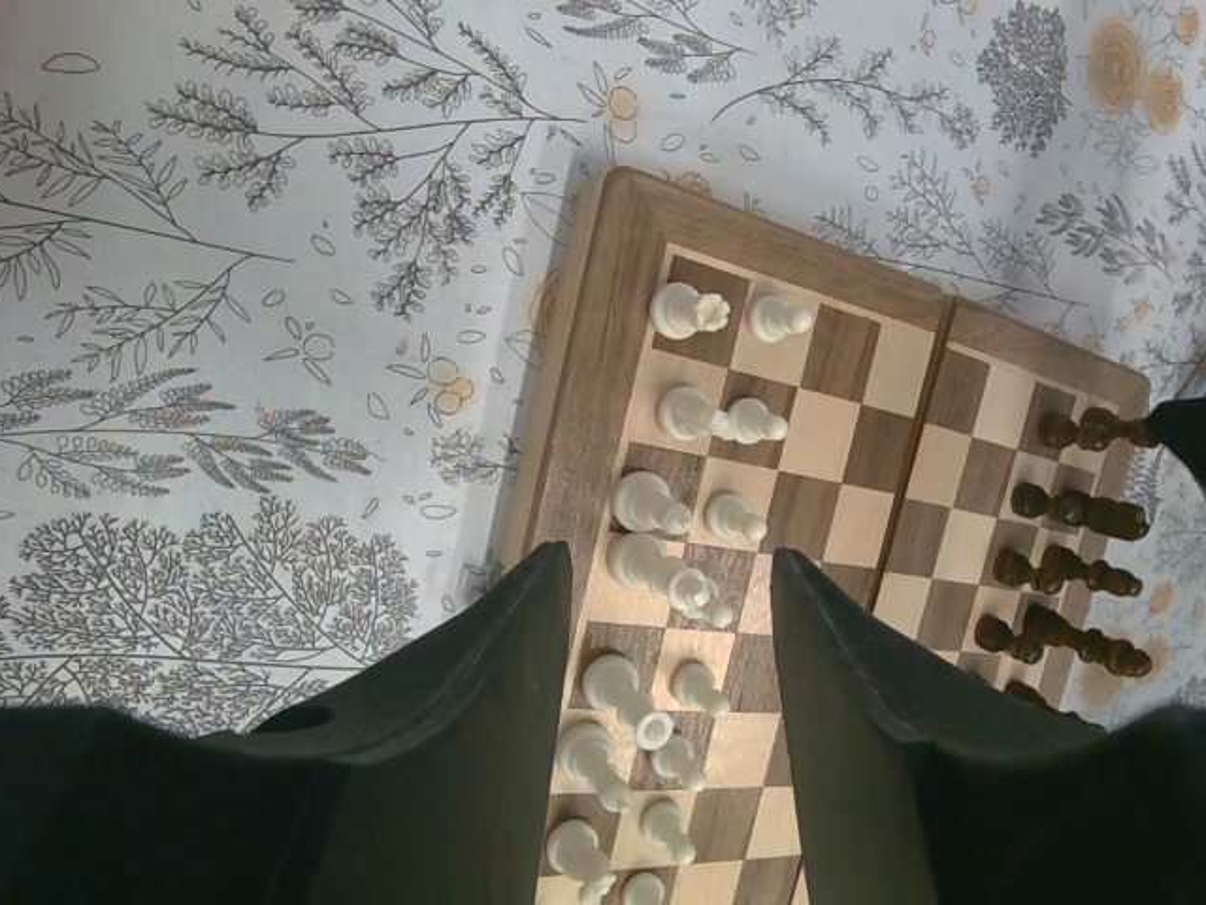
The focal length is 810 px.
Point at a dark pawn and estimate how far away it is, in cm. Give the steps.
Location: (995, 636)
Edges: (976, 626), (1038, 657)
Apparent size = √((1038 - 976)² + (657 - 626)²) = 69 px
Real size ≈ 3.0 cm
Distance = focal length · real size / apparent size = 810 · 3.0 / 69 = 35.2 cm
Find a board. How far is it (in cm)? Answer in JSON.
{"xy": [850, 378], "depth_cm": 29.9}
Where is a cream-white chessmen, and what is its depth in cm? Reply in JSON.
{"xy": [684, 312], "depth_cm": 25.1}
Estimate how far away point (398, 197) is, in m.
0.24
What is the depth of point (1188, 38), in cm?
39.6
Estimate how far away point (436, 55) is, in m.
0.24
